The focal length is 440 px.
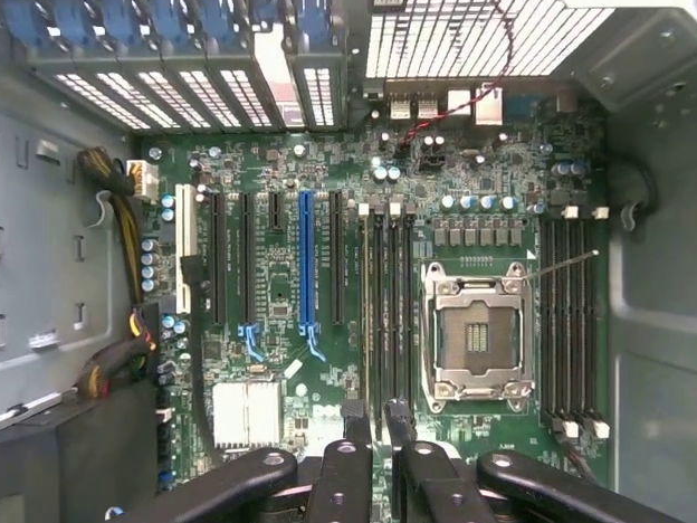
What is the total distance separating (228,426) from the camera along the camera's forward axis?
0.293 metres

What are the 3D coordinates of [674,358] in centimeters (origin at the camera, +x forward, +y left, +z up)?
(24.6, -18.4, -5.5)

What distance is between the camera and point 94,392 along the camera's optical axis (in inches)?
9.20

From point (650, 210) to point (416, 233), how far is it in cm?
14.4

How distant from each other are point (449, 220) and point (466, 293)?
51 mm

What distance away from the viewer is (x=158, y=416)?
0.967 feet

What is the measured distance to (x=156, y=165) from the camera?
0.305m

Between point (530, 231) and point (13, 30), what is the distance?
303 millimetres

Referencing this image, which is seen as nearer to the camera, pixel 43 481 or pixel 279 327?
pixel 43 481

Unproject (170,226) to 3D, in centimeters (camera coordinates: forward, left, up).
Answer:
(30.1, 12.2, 2.4)

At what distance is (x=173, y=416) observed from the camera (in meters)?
0.303

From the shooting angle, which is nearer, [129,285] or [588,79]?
[588,79]

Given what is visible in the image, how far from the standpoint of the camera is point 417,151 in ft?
1.002

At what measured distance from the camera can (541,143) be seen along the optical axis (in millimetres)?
306

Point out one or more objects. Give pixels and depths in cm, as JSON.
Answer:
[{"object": "motherboard", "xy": [279, 296], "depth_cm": 30.4}]

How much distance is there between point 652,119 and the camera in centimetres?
25.7

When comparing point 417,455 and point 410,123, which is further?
point 410,123

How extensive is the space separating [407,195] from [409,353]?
0.109 m
